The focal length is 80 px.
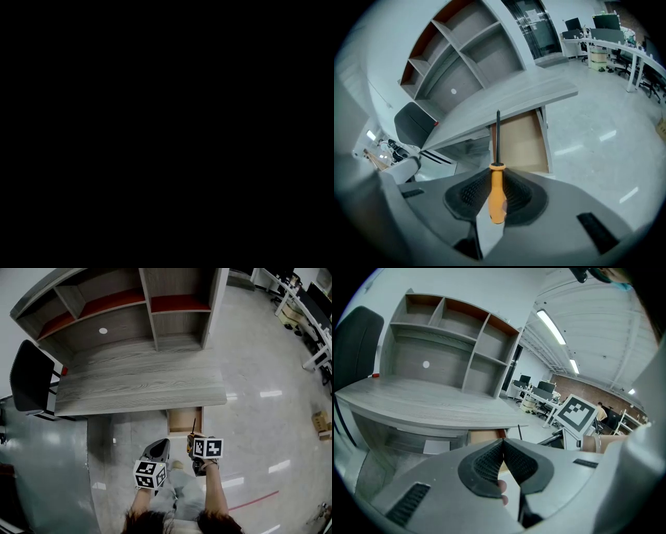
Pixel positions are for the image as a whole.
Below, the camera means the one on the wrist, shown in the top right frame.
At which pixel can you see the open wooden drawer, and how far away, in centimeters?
[519, 142], 30.2 centimeters

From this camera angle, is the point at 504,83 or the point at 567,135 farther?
the point at 567,135

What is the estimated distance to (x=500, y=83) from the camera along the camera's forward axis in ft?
1.273

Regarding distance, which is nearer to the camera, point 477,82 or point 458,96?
point 477,82

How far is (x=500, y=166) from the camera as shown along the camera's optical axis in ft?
0.340

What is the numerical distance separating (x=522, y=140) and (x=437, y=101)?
33.86 inches

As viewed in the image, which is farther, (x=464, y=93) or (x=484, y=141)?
(x=484, y=141)

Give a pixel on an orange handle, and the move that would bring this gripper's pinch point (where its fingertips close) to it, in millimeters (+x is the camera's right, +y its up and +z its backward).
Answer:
(496, 195), offset (2, -48, 4)

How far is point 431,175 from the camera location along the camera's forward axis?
1017mm

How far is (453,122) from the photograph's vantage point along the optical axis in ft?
1.282

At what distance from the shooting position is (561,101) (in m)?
0.956

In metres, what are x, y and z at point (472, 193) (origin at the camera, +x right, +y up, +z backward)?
(-0.027, -0.064, -0.064)

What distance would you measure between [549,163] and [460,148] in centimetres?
87.4

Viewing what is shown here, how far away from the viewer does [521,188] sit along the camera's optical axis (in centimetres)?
6.4

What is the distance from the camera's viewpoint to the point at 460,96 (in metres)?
0.616

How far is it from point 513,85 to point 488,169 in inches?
12.27

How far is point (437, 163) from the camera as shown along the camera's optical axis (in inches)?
40.13

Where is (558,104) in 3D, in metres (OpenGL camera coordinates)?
(0.876, 0.394, -0.962)

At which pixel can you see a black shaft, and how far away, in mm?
(498,136), 117 mm

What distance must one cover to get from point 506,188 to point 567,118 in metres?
1.104
